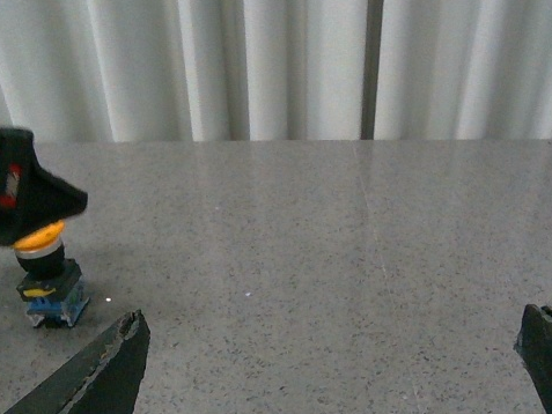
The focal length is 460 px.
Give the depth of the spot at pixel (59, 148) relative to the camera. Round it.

0.64 meters.

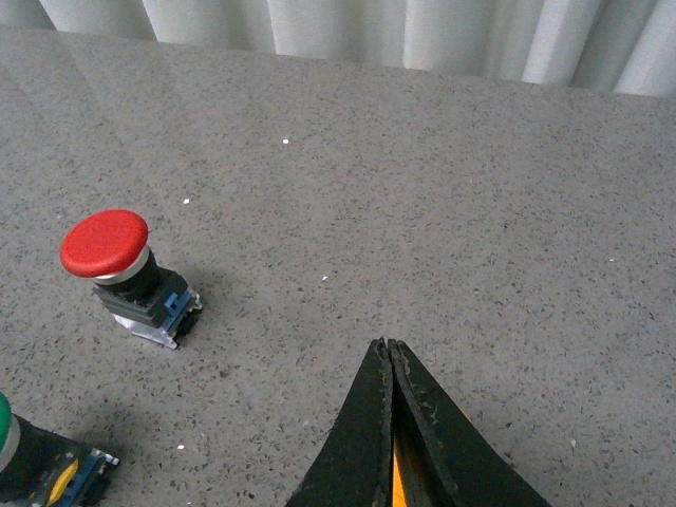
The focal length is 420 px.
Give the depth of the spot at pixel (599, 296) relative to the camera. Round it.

0.24 meters.

